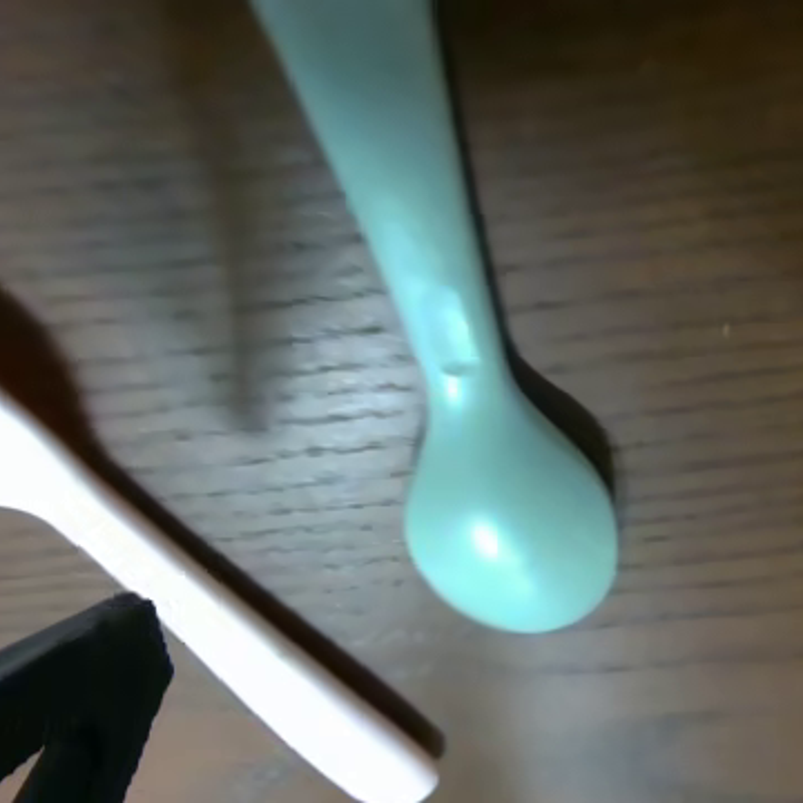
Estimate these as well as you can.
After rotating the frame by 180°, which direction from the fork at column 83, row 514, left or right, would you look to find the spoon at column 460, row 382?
Left.
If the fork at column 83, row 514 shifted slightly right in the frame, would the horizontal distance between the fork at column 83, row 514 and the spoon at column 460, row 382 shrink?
Yes.
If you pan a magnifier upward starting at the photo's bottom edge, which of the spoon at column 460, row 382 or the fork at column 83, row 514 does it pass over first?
The fork.
